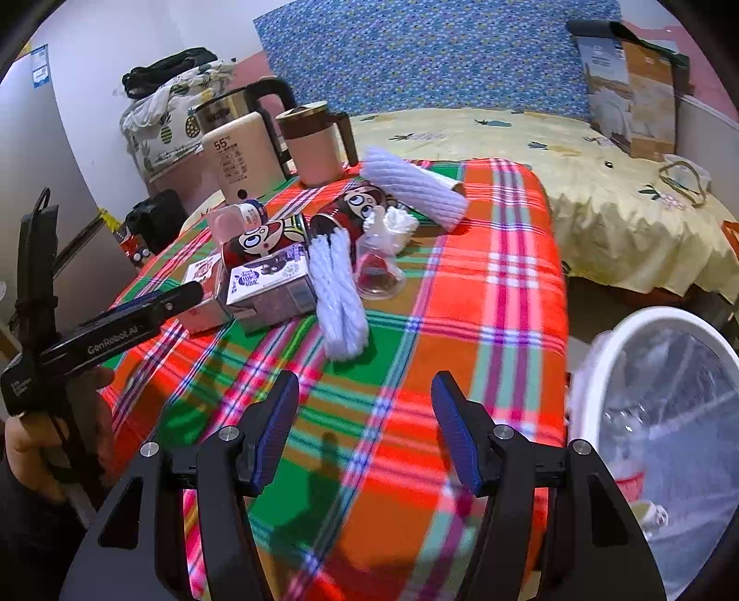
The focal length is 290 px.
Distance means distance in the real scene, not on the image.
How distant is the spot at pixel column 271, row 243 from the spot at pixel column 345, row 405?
15.4 centimeters
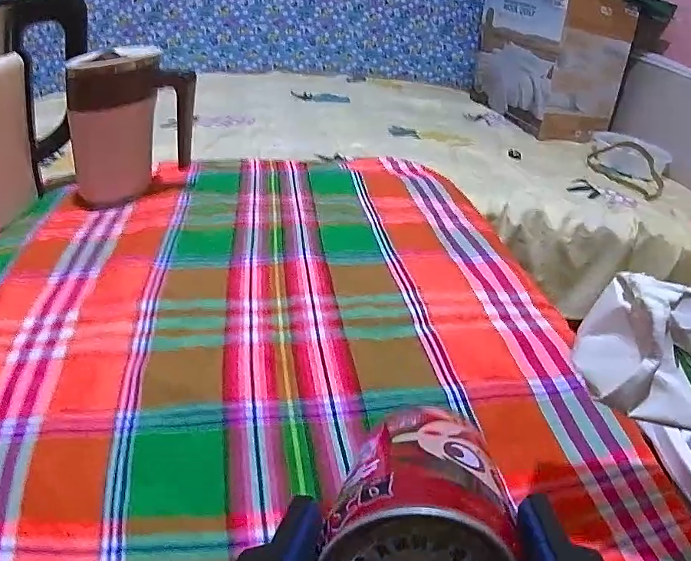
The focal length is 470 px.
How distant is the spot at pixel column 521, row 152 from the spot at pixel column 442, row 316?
83.4 centimeters
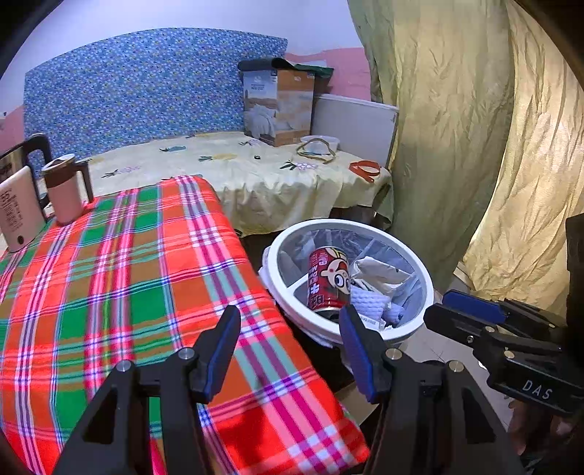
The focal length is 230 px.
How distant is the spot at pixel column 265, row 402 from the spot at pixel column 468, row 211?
98.0 centimeters
